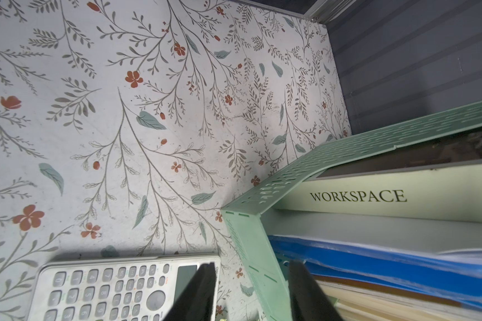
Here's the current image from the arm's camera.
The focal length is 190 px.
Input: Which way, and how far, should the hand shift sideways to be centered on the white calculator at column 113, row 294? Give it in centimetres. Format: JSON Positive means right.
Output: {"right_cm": -13.3}
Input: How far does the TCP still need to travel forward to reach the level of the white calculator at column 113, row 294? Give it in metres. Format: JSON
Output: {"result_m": 0.047}
